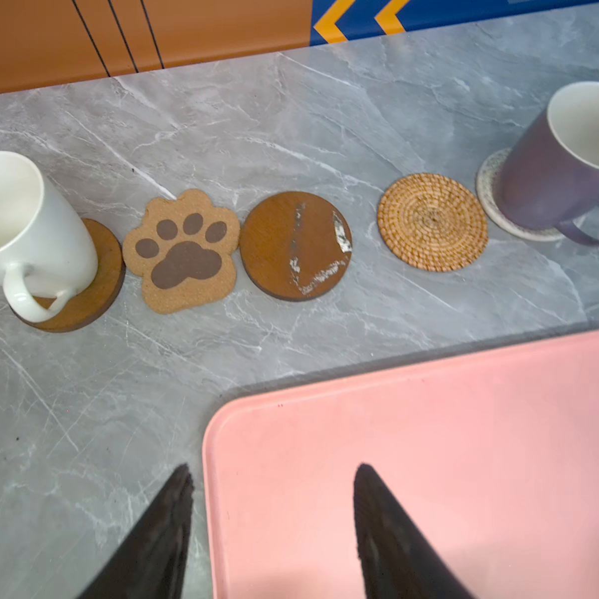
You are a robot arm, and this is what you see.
if the hand moves 20 cm straight ahead, does it still fall short of the cream woven coaster at column 433, row 225
Answer yes or no.
=> Yes
Estimate how far the lavender mug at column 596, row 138 sits to the left or right of the gripper tips. Give it in cm. Round it. Reply in plain English.
=> Roughly 29 cm to the right.
Wrist camera view: which way, up or down, to aim the gripper at the lavender mug? Reply in plain English.
=> In the picture, up.
The brown disc at column 297, row 233 on the left side of the tool? Answer yes or no.
=> No
